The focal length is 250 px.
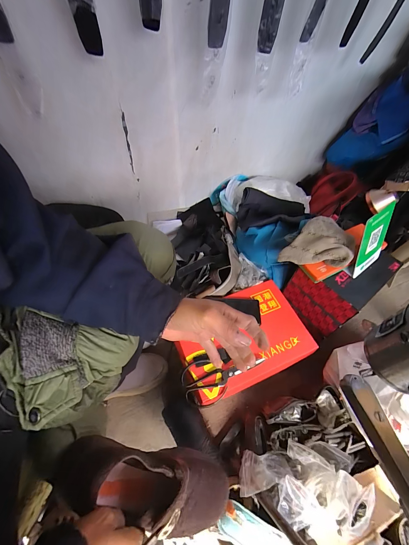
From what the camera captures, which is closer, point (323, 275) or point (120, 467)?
point (120, 467)

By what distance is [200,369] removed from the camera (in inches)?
22.15

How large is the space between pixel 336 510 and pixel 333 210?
0.746 meters

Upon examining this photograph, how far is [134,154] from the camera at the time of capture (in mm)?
603

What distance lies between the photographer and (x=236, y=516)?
1.523 ft

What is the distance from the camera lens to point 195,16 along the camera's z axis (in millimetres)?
385

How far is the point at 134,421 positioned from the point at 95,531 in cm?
36.2

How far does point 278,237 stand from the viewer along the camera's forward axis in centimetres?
65.6

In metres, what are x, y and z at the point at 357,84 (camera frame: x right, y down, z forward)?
(0.394, -0.482, 0.638)

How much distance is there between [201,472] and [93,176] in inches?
25.48

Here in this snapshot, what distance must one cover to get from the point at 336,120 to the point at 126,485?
0.979 m

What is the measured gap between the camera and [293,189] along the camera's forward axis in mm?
777

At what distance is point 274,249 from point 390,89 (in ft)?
1.720

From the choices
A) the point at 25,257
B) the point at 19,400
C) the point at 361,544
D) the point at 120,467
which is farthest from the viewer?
the point at 361,544

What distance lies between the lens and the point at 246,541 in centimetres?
43.8

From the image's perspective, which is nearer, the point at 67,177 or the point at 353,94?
the point at 67,177

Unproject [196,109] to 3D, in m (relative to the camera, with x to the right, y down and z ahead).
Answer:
(-0.018, -0.379, 0.578)

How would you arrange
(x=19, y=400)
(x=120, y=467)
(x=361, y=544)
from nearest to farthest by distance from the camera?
(x=19, y=400) → (x=120, y=467) → (x=361, y=544)

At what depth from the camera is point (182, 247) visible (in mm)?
745

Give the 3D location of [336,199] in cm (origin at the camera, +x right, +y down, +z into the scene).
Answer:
(42.8, -23.7, 80.5)

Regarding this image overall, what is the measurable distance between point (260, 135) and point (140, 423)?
0.825 m

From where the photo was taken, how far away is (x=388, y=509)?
0.476 meters

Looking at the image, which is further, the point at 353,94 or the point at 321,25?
the point at 353,94
